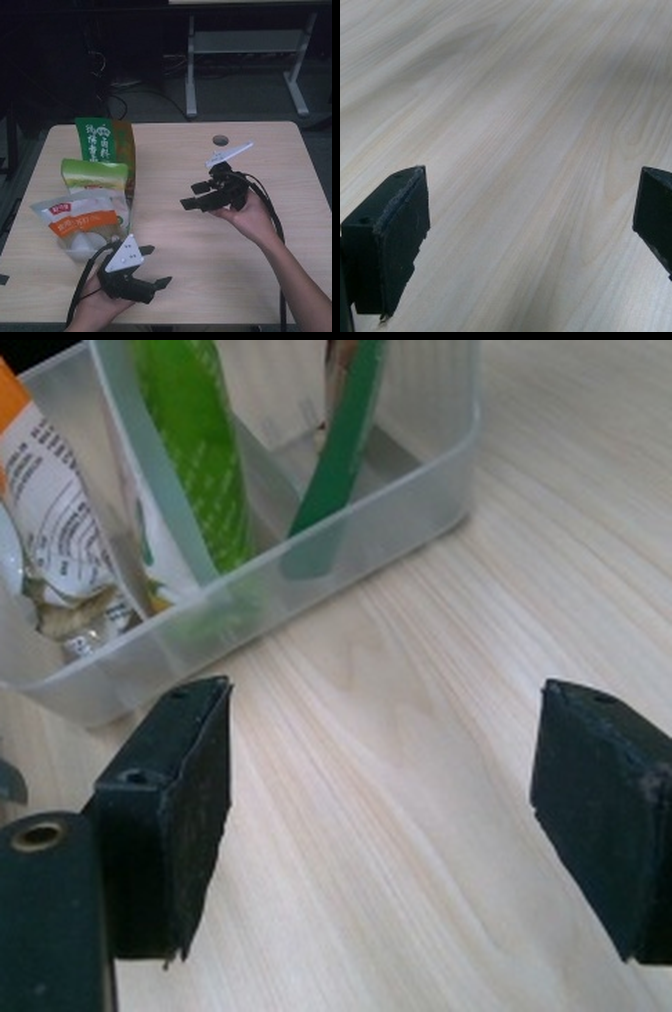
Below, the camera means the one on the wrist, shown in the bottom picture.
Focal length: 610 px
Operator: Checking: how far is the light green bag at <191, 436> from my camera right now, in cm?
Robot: 22.6 cm
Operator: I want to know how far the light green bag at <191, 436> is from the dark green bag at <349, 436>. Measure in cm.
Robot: 6.0 cm
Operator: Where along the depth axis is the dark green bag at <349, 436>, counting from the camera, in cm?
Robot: 21.5 cm
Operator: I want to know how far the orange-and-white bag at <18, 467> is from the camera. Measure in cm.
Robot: 24.0 cm
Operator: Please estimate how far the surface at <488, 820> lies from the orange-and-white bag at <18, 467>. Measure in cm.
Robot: 22.6 cm
